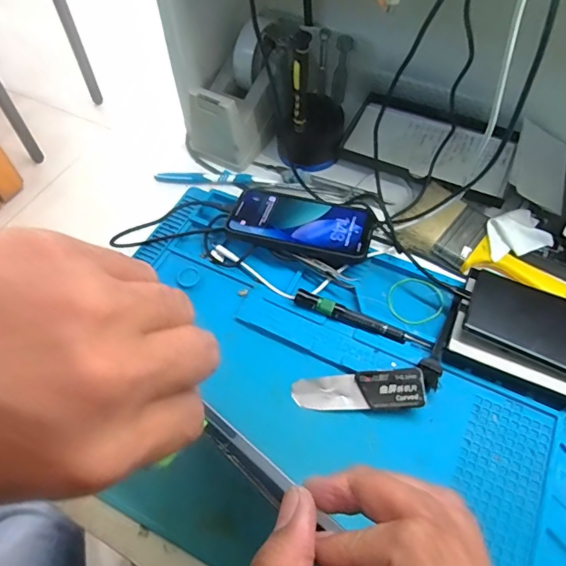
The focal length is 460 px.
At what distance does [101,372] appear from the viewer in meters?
0.13

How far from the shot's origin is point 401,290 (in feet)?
1.53

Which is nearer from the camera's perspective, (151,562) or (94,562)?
(151,562)

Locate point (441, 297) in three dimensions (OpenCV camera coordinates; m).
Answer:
(0.156, 0.015, 0.460)

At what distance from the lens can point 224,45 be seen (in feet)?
1.73

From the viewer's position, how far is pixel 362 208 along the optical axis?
49.9 centimetres

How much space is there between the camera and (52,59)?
1.72m

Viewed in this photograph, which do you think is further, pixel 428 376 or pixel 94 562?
pixel 94 562

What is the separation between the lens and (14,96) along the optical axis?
172.0 cm

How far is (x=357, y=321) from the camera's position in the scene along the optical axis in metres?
0.43

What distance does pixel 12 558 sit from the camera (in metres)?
0.60

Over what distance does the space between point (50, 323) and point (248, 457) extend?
124 mm

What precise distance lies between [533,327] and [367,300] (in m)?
0.15

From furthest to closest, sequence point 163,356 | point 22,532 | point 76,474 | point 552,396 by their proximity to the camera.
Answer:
1. point 22,532
2. point 552,396
3. point 163,356
4. point 76,474

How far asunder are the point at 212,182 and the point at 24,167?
1336mm

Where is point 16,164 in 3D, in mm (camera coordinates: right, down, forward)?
(-910, -405, 1584)

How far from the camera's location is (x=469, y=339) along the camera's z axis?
428 mm

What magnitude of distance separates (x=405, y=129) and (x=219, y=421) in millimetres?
462

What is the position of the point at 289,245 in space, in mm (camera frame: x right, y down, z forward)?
(7, -38, 470)

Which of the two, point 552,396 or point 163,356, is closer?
point 163,356

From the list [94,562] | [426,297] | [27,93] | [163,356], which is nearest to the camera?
[163,356]

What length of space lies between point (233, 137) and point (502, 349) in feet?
1.16

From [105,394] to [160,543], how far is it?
281 millimetres
